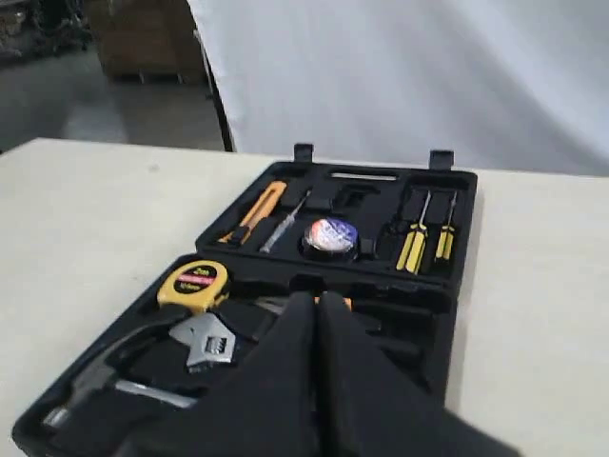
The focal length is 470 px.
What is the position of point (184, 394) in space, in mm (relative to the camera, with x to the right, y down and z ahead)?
(-86, 133, 341)

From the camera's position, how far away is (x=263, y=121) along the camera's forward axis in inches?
45.57

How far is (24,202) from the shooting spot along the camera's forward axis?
2.269 feet

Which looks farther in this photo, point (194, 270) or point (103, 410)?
point (194, 270)

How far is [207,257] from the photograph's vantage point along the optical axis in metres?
0.47

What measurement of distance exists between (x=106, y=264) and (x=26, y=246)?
13.4 cm

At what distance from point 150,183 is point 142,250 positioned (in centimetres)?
19.3

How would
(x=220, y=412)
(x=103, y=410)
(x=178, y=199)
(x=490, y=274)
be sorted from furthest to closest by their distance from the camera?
1. (x=178, y=199)
2. (x=490, y=274)
3. (x=103, y=410)
4. (x=220, y=412)

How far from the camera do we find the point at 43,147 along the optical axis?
0.90 metres

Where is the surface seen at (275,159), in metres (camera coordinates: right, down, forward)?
(-0.044, -0.080, 0.733)

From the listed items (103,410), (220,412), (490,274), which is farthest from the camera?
(490,274)

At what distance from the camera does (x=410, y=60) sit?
915 millimetres

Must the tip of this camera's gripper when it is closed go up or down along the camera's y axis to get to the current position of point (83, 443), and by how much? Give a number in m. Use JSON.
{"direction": "down", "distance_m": 0.117}

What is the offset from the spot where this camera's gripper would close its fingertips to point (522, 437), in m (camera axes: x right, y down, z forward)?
(0.140, 0.113, 0.185)

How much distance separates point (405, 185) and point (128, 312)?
336 millimetres

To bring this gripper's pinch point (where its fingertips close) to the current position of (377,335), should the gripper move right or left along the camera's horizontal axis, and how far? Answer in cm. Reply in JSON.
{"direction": "right", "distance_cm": 5.8}

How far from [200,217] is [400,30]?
0.56 metres

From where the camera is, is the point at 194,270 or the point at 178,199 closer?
the point at 194,270

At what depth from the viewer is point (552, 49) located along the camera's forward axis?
790 millimetres

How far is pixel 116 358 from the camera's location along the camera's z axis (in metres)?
0.37

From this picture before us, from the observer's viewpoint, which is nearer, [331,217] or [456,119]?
[331,217]

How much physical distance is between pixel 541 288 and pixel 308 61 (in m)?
0.74

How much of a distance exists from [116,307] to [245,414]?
431 mm

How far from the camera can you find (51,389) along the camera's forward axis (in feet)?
1.14

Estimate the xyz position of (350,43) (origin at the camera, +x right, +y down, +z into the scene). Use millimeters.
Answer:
(95, -340, 956)

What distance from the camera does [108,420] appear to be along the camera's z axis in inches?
12.58

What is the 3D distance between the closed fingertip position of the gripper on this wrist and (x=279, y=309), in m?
0.30
